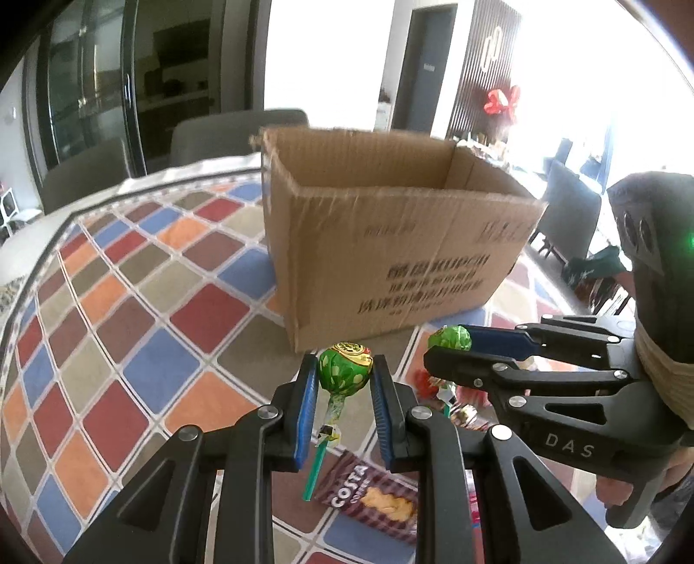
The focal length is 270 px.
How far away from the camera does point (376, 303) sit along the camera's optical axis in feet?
0.659

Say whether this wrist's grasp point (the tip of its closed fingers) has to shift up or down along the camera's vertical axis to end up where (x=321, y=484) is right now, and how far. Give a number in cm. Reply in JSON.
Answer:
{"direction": "down", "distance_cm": 10.1}

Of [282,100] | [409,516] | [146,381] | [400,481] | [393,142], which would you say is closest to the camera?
[409,516]

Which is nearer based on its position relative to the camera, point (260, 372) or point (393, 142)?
point (260, 372)

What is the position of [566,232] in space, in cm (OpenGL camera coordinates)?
(116.0, 32.7, -100.2)

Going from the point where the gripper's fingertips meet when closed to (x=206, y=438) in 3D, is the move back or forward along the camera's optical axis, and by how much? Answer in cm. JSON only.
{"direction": "back", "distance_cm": 6.5}

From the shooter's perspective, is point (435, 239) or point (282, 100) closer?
point (435, 239)

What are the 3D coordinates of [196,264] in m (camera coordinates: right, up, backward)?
(-0.179, 0.037, -0.289)

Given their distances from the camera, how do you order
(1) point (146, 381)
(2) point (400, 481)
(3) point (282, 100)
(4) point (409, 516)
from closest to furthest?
(4) point (409, 516) < (2) point (400, 481) < (1) point (146, 381) < (3) point (282, 100)

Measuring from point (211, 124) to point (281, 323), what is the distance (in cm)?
58.3

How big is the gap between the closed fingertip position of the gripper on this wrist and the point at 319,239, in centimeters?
6.5

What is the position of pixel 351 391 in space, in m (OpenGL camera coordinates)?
(0.004, -0.042, -0.111)

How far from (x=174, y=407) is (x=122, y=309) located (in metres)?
0.146

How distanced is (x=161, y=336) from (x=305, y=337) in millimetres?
151

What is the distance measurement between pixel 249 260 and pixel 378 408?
0.849 ft

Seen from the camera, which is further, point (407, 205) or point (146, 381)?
point (146, 381)

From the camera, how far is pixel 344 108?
1.147 meters

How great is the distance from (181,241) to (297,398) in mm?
328

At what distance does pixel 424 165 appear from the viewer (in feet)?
0.913

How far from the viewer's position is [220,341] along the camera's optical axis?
0.226 meters

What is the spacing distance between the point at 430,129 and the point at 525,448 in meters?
3.163

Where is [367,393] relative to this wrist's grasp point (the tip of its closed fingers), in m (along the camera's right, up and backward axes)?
(0.020, -0.047, -0.079)

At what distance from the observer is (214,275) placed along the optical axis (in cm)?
27.9

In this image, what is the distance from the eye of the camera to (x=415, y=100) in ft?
8.490

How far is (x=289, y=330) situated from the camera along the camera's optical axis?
207 millimetres

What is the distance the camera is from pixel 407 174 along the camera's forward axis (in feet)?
0.924

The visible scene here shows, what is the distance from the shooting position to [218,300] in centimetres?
25.6
